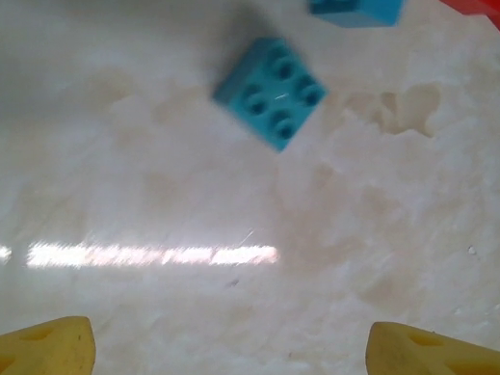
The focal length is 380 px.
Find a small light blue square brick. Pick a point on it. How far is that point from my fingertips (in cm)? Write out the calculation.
Where the fingertips would meet: at (232, 338), depth ≈ 9.4 cm
Small light blue square brick: at (271, 93), depth ≈ 14.3 cm
Ahead = object depth − fingertip depth = 14.3 − 9.4 = 4.9 cm
Right of the fingertips ≈ 1.5 cm
Down from the fingertips ≈ -7.4 cm
Distance = √(ahead² + right² + down²) = √(4.9² + 1.5² + (-7.4)²) = 9.0 cm
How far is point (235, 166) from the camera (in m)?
0.171
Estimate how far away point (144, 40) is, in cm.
13.8
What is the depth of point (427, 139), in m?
0.207
